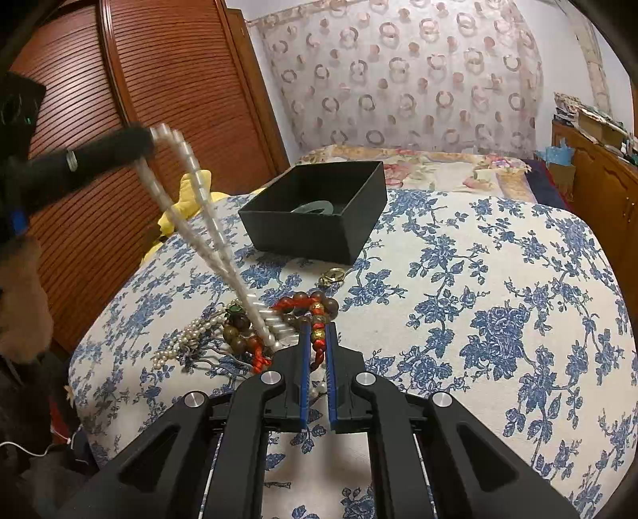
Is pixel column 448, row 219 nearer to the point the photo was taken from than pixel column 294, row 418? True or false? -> false
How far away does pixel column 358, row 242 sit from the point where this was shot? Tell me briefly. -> Close to 23.5 cm.
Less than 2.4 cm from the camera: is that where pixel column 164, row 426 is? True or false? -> false
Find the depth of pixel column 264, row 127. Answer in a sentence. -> Pixel column 264, row 127 sits about 124.9 cm away.
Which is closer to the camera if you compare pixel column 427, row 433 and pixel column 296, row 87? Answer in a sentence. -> Pixel column 427, row 433 is in front.
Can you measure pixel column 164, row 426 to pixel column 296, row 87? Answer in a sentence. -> It's about 240.8 cm.
